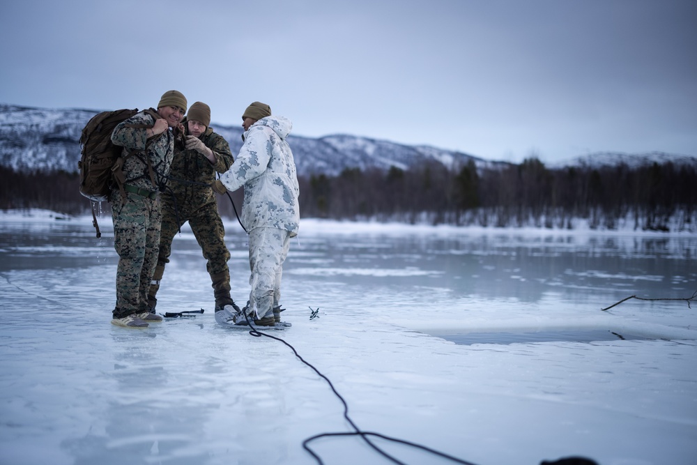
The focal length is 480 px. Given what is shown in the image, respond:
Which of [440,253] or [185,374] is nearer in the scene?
[185,374]

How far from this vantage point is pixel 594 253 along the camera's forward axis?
18875 millimetres

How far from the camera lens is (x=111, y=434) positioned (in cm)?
207

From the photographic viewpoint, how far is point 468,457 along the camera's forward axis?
6.38ft

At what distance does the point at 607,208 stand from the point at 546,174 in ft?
31.6

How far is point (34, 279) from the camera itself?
7.33 meters

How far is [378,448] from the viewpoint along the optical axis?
1.98m

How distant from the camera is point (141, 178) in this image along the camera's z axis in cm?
407

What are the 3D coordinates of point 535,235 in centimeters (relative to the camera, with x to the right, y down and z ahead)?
(1668, 31, 4278)

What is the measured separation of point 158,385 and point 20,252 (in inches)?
489

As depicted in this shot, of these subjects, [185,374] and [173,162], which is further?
[173,162]

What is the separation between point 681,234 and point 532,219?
18024 mm

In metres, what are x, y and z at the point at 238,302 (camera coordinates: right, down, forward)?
(-1.32, 0.85, 5.79)

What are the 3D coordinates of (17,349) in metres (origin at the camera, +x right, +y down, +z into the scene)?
(-2.34, 0.83, 3.39)

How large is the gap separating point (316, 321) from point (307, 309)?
84 centimetres

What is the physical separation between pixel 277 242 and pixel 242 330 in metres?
0.84

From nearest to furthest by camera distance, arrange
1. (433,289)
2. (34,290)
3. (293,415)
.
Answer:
(293,415) → (34,290) → (433,289)

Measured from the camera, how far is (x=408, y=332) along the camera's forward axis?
4.37m

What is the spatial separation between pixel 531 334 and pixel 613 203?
68.1m

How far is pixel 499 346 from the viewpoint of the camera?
395 cm

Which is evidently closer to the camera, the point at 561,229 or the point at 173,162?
the point at 173,162

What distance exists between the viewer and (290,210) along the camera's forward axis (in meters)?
4.25

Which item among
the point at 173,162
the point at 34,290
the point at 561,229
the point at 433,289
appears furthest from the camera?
the point at 561,229
